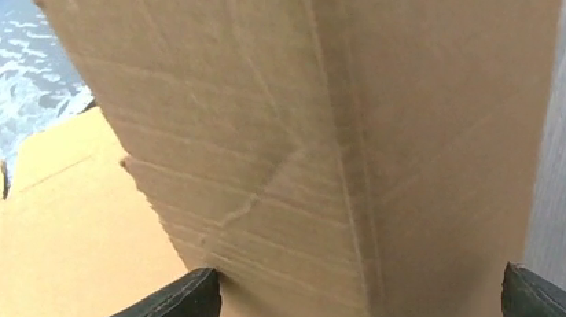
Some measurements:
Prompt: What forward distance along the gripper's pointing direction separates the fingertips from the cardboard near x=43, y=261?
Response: 102 mm

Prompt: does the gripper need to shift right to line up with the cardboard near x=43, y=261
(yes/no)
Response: no

